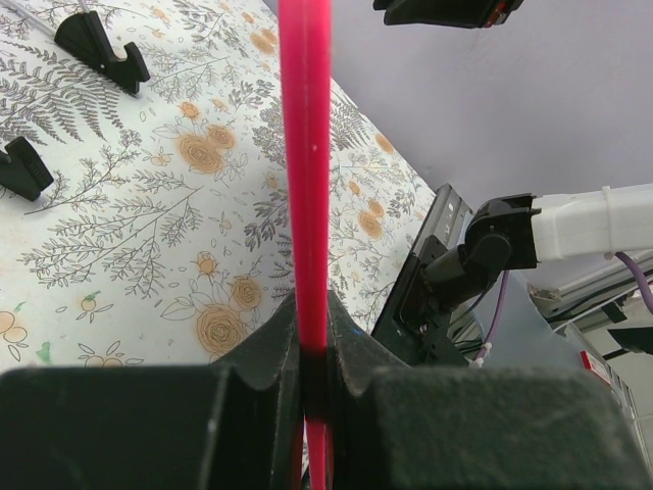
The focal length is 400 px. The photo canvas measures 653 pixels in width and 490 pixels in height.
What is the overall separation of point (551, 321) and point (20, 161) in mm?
787

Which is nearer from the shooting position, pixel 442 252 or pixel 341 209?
pixel 341 209

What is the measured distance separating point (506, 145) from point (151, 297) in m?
0.60

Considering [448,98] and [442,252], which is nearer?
[442,252]

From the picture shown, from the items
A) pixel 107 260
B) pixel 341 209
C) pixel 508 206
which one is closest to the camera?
pixel 107 260

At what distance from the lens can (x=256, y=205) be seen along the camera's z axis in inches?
14.95

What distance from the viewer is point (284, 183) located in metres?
0.43

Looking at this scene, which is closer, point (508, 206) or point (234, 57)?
point (508, 206)

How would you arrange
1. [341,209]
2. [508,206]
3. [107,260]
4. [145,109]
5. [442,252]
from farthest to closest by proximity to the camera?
[442,252] > [341,209] > [508,206] > [145,109] > [107,260]

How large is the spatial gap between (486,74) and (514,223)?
1.092ft

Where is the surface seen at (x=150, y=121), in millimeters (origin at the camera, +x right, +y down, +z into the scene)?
(-148, -111, 350)

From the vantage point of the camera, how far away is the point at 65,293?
0.23 metres

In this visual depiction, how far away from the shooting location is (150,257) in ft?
0.93

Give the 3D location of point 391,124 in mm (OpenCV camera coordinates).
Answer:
(129, -221, 707)

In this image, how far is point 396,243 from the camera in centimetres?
51.1

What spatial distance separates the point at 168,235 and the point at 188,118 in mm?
140

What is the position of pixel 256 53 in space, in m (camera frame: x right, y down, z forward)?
(-0.083, -0.263, 0.537)

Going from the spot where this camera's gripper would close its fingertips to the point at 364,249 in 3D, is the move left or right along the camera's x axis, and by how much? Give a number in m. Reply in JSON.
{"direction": "right", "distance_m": 0.054}

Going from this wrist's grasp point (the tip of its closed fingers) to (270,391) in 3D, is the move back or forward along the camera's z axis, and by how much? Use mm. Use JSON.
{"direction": "back", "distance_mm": 91}

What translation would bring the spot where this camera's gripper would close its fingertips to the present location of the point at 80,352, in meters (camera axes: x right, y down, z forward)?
(-0.133, 0.041, 0.074)

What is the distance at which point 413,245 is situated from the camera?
1.756 ft

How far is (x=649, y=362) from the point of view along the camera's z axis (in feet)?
3.65

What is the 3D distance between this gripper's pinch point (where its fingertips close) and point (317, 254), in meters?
0.08

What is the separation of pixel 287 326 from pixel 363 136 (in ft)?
1.81

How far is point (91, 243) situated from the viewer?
0.26m

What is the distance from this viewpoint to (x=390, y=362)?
0.08 m

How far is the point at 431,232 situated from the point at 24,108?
0.49 meters
